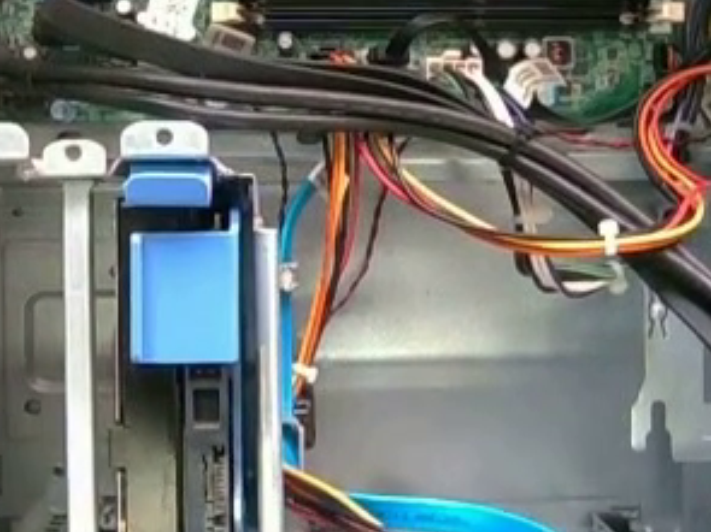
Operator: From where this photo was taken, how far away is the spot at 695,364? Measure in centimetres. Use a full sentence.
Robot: From the viewpoint of this photo, the spot at 695,364 is 30.4 cm away.
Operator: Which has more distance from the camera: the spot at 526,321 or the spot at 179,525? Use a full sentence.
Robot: From the camera's viewpoint, the farther of the spot at 179,525 and the spot at 526,321 is the spot at 526,321.
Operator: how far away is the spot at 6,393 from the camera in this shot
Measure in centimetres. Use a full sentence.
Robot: The estimated depth of the spot at 6,393 from the camera is 33.7 cm.
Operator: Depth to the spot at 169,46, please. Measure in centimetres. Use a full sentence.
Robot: Along the camera's viewing axis, the spot at 169,46 is 25.2 cm out.
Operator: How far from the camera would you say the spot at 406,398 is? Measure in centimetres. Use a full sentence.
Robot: Along the camera's viewing axis, the spot at 406,398 is 35.7 cm out.
